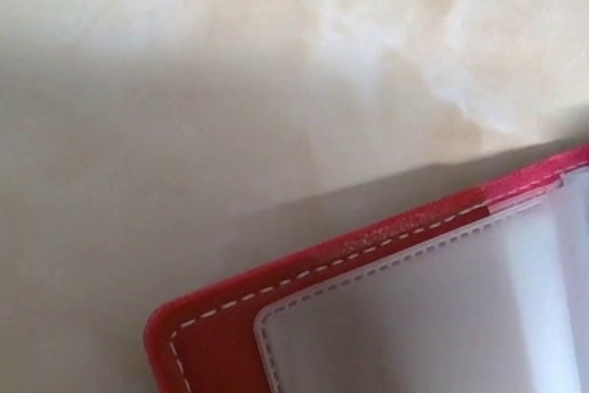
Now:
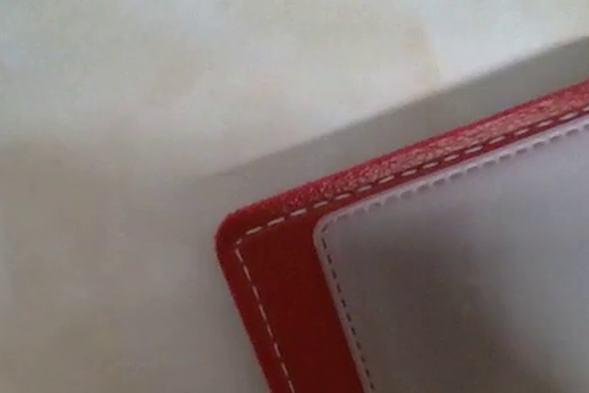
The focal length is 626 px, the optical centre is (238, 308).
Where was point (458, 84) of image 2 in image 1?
[334, 189]
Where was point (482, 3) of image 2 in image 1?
[355, 122]
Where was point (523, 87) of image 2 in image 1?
[383, 197]
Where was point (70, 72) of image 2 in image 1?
out of view
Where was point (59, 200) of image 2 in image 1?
out of view
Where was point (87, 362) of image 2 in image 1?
out of view
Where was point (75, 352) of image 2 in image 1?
out of view
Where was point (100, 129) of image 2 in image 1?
out of view
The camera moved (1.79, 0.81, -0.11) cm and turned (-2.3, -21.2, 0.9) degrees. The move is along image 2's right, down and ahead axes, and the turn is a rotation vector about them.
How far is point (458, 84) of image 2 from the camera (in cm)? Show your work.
Match in image 1: (334, 189)
Lens distortion: small
Without the rotation = (334, 189) rotated by (2.3, 21.2, -0.9) degrees = (598, 140)
Disparity in x = 598 − 458 = 140 px
Pixels from centre = 598 − 238 = 360 px
Depth = (focal length × move right − pixels from centre × move ahead) ÷ disparity = (626 × 1.79 − 360 × (-0.11)) ÷ 140 = (1120.54 − (-39.6)) ÷ 140 = 1160.14 ÷ 140 = 8.3 cm
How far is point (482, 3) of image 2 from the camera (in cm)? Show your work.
Match in image 1: (355, 122)
Lens distortion: small
Without the rotation = (355, 122) rotated by (2.3, 21.2, -0.9) degrees = (626, 58)
Disparity in x = 626 − 482 = 144 px
Pixels from centre = 626 − 238 = 388 px
Depth = (focal length × move right − pixels from centre × move ahead) ÷ disparity = (626 × 1.79 − 388 × (-0.11)) ÷ 144 = (1120.54 − (-42.68)) ÷ 144 = 1163.22 ÷ 144 = 8.1 cm
